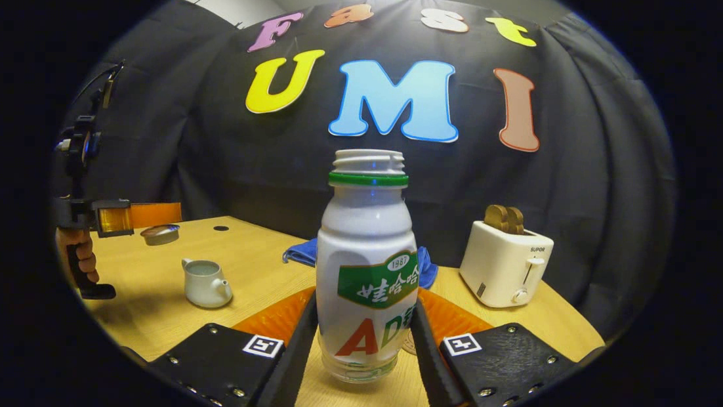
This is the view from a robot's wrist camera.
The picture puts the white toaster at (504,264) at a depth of 282 millimeters.
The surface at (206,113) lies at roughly 636 millimeters from the camera.
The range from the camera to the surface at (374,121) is 517 millimeters.
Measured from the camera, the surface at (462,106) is 456 millimeters away.
